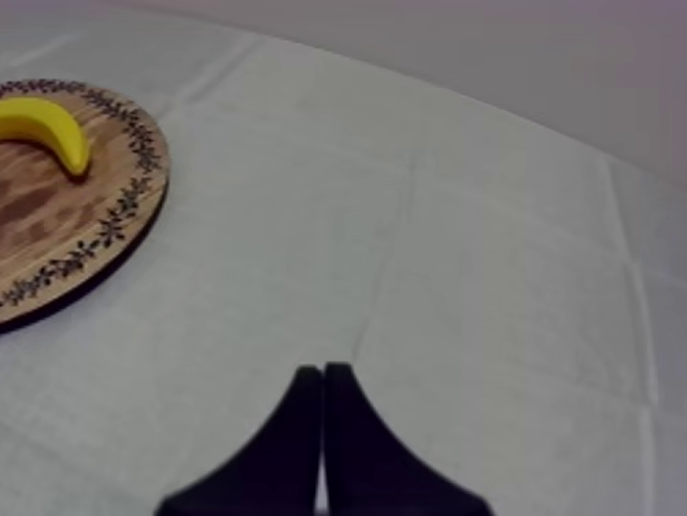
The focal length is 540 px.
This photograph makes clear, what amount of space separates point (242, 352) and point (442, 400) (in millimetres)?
123

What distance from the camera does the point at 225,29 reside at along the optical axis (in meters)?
0.594

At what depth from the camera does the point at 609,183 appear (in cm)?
54.3

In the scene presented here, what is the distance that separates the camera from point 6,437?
22.5cm

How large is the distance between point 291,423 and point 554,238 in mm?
416

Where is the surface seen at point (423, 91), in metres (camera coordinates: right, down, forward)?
(0.090, -0.190, 0.583)

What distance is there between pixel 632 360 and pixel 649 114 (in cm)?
35.7

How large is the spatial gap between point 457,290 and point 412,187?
11.3 centimetres

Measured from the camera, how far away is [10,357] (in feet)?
0.839

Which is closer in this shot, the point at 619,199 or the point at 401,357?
the point at 401,357

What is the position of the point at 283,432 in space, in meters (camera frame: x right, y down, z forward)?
(-0.010, 0.028, 0.082)

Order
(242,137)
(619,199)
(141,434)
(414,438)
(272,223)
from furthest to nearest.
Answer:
(619,199), (242,137), (272,223), (414,438), (141,434)

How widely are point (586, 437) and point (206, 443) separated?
23.7 centimetres

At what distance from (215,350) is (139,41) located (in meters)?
0.414

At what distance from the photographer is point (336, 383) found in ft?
0.328

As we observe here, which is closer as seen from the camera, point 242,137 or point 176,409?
point 176,409

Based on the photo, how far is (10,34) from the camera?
0.503m

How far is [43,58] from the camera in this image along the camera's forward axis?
0.476 meters

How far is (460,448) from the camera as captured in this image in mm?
290

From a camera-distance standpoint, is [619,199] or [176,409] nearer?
[176,409]

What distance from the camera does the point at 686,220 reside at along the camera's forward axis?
1.755ft

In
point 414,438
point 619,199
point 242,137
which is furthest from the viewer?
point 619,199

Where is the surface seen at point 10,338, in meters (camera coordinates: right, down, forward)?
(-0.193, 0.046, 0.263)
